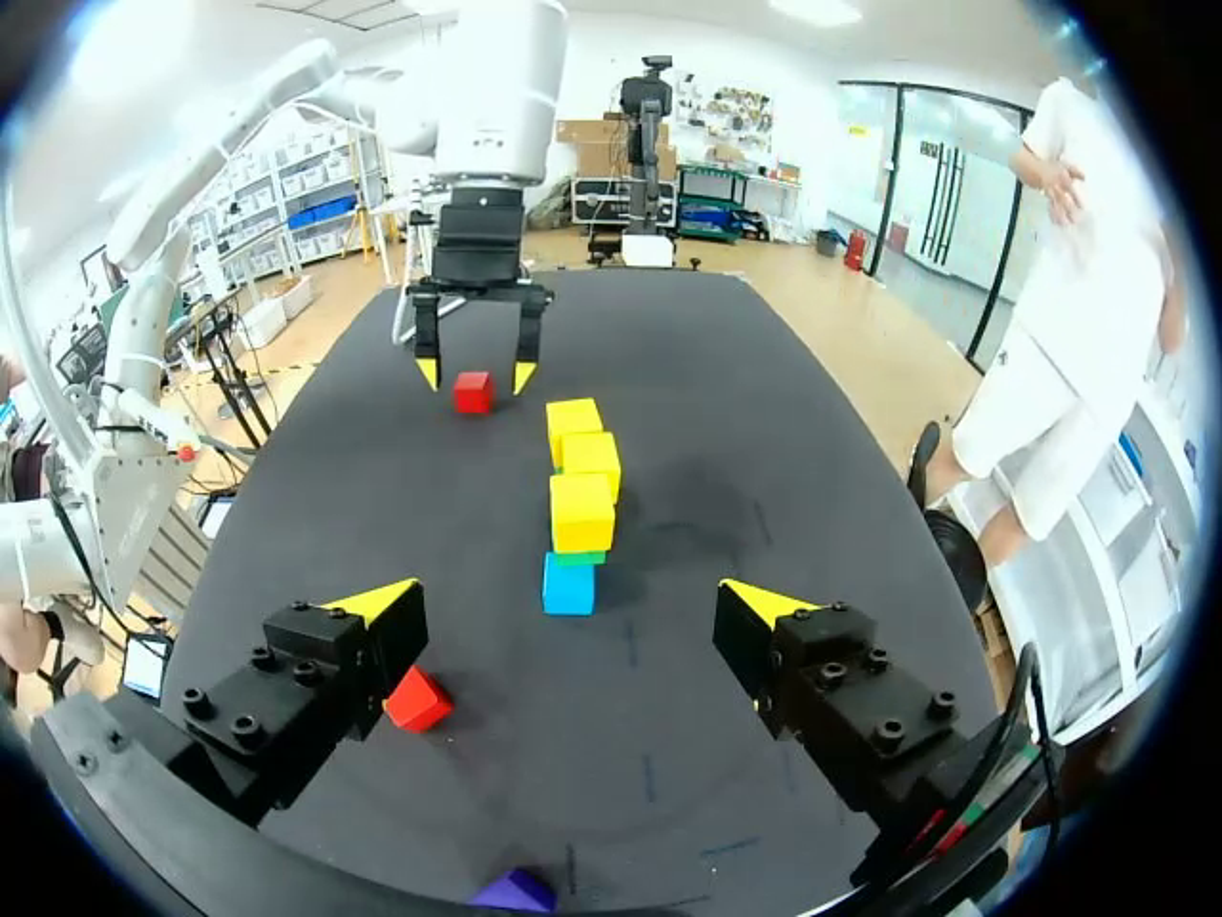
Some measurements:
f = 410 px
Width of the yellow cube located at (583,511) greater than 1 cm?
Yep.
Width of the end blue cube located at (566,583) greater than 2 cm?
Yep.
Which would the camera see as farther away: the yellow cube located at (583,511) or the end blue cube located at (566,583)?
That's the end blue cube.
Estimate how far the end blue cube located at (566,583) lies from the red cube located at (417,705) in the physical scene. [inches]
Estimated: 4.5 in.
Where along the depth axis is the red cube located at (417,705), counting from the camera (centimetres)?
It's about 16.7 cm away.
